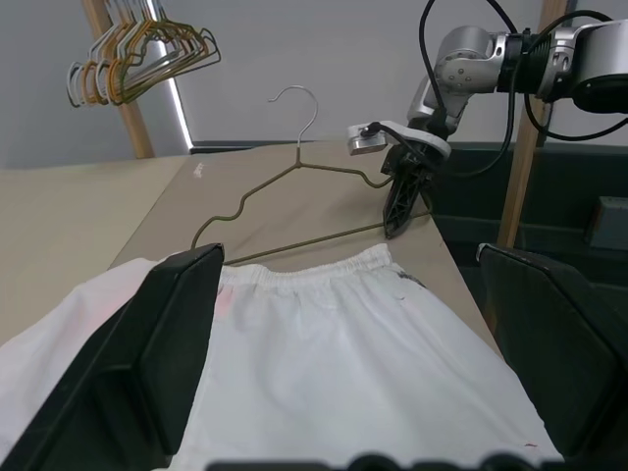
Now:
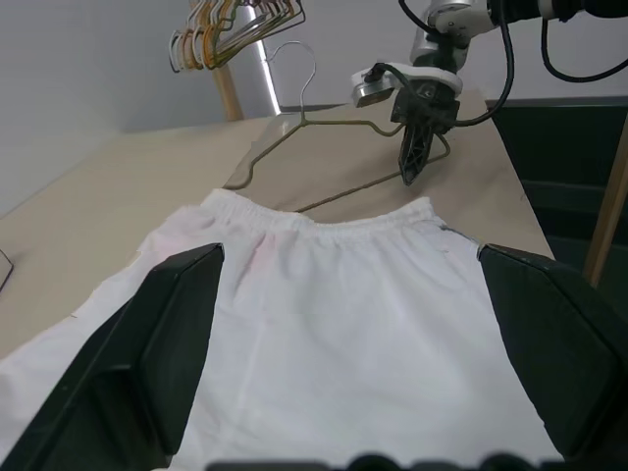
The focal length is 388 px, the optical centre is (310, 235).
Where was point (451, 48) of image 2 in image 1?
moved
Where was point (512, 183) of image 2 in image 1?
[432, 224]
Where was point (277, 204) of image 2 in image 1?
hidden
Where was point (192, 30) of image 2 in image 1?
[96, 63]
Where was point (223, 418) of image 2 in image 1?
out of view
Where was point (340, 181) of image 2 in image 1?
[263, 224]
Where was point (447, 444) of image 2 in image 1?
out of view
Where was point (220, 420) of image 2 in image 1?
out of view
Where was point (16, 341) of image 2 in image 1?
out of view
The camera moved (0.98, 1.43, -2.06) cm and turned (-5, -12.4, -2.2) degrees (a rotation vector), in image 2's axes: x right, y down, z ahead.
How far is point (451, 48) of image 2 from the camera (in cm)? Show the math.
Match in image 1: it moved, so can't triangulate
Depth ≈ 38.6 cm
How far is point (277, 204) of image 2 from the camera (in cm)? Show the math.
Match in image 1: hidden, so can't triangulate
Depth ≈ 48.3 cm
